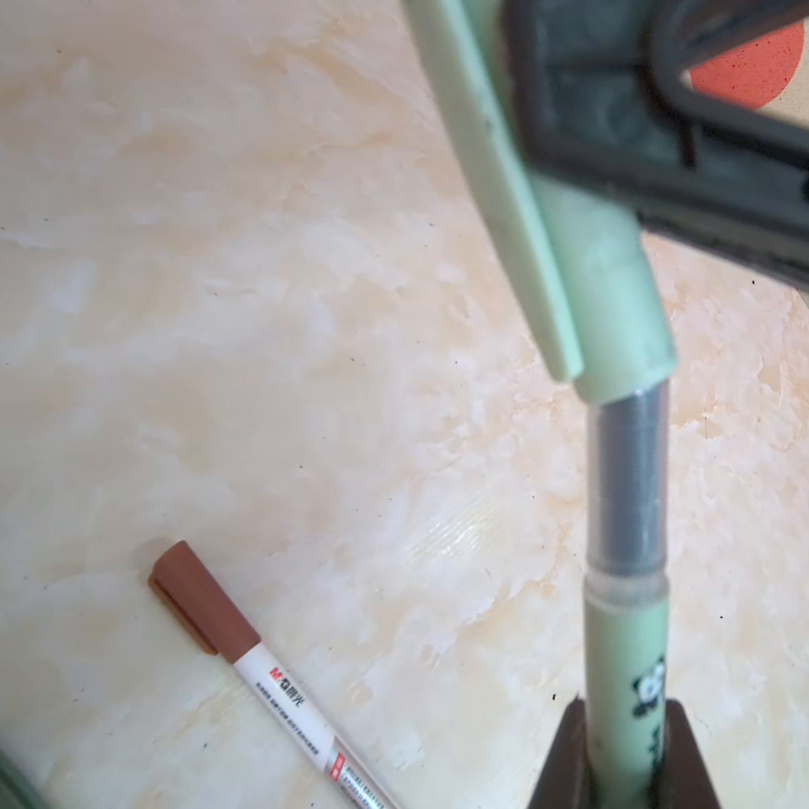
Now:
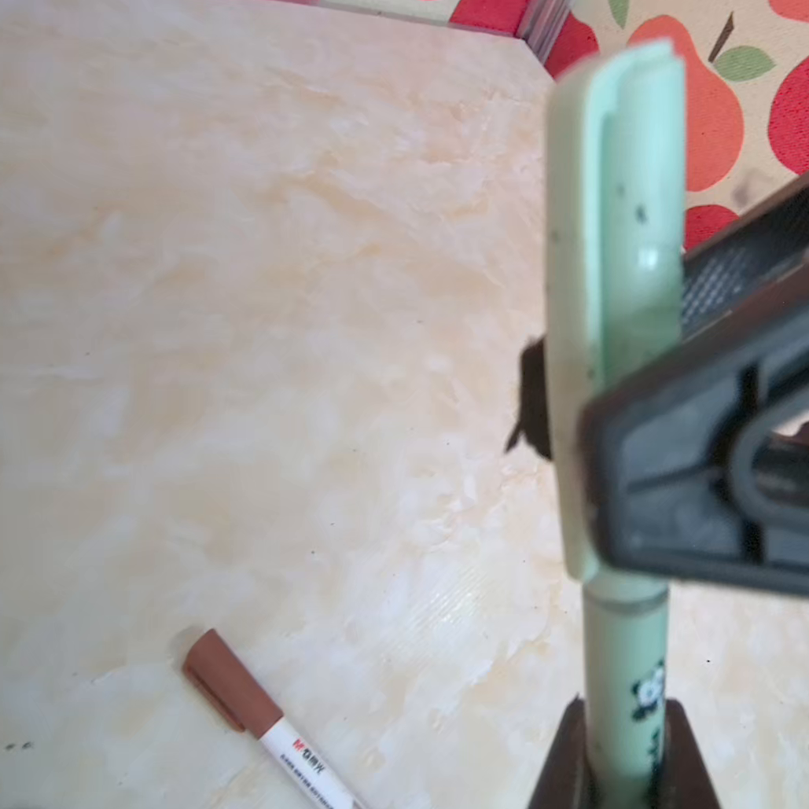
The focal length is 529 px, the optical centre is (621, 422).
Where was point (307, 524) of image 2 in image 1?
[295, 435]
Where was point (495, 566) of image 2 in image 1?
[502, 499]
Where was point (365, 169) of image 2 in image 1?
[377, 45]
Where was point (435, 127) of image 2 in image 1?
hidden
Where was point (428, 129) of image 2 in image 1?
hidden
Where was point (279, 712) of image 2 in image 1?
[256, 637]
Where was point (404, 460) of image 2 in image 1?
[407, 375]
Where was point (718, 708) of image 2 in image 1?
[728, 667]
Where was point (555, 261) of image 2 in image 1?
moved
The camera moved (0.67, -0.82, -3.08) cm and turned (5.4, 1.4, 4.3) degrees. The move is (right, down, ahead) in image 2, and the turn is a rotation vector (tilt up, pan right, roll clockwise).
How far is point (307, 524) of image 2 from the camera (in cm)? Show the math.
Same point in image 1: (295, 435)
Lens distortion: small
Without the rotation = (295, 435) rotated by (-5.4, -1.4, -4.3) degrees = (278, 511)
Parallax in x = 278 − 307 = -29 px
Pixels from centre = 278 − 621 = -343 px
Depth = (focal length × move right − pixels from centre × move ahead) / parallax = (529 × 0.67 − (-343) × (-3.08)) / (-29) = (354.43 − 1056.44) / (-29) = -702.01 / (-29) = 24.2 cm
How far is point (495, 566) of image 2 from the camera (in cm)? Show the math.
Same point in image 1: (502, 499)
Lens distortion: small, but non-square pixels can throw off triangulation
Depth ≈ 29.4 cm
